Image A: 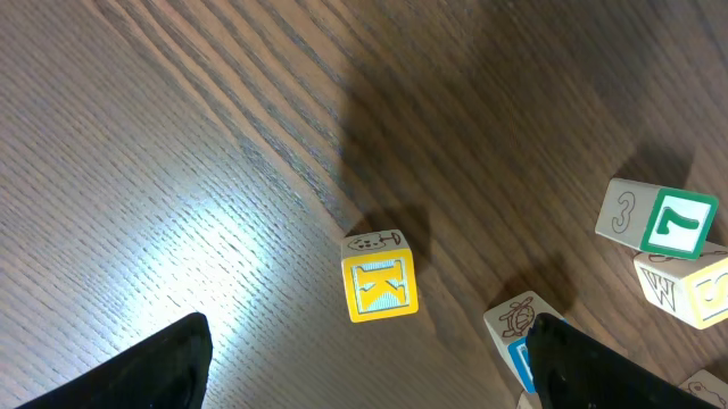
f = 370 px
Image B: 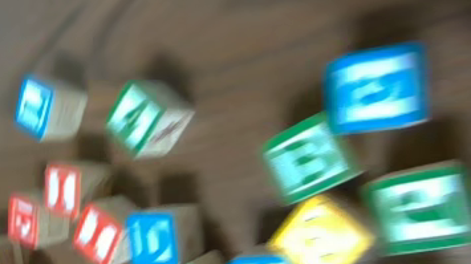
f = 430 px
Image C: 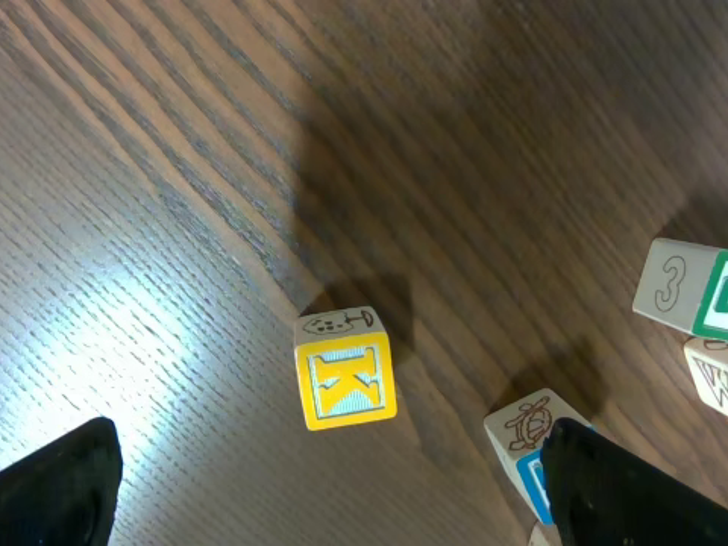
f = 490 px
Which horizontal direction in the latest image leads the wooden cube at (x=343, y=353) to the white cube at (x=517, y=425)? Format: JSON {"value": "right"}
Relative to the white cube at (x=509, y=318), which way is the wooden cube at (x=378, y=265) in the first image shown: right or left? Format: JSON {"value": "left"}
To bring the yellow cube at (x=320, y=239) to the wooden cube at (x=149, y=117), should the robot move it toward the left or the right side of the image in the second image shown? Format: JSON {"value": "left"}
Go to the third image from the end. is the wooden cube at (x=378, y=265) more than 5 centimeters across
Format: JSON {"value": false}
